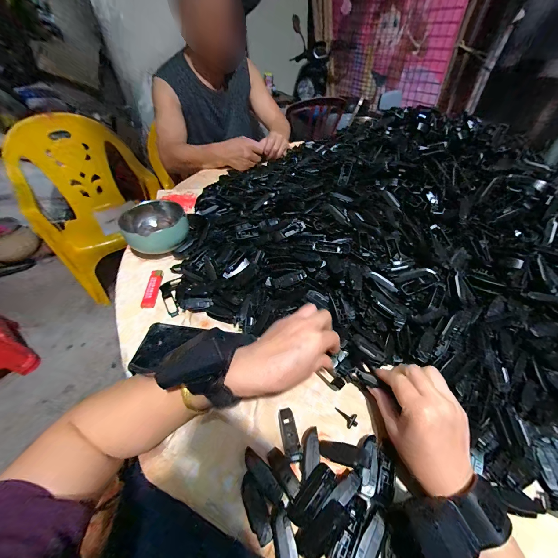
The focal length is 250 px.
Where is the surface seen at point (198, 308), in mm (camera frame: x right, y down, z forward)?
(-129, 47, 398)

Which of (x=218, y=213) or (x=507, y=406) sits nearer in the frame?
(x=507, y=406)

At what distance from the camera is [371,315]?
1.116ft

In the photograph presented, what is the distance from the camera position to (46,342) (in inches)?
47.32

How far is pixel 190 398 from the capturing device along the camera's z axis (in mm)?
253

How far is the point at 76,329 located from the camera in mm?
1291

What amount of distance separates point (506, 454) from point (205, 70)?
3.994 ft

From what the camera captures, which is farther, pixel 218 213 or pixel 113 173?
pixel 113 173

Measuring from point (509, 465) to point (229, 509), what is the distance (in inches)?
11.69

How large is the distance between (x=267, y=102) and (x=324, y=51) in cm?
180.5

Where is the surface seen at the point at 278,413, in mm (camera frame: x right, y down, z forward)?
(0, 166, 304)

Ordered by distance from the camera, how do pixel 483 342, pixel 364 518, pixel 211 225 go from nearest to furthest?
pixel 364 518 < pixel 483 342 < pixel 211 225

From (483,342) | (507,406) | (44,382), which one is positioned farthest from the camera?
(44,382)

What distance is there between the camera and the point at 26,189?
1130 millimetres

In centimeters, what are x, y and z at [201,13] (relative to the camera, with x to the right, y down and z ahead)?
(-24.0, -82.2, 77.1)

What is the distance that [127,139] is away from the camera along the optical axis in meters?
2.150

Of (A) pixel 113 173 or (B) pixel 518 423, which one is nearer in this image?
(B) pixel 518 423

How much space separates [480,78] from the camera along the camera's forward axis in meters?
1.908

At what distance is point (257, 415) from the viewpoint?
30.4 cm

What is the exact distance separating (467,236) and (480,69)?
247.6 centimetres

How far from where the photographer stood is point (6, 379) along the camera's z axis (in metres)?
1.104

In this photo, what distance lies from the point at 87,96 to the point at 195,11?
1.629m
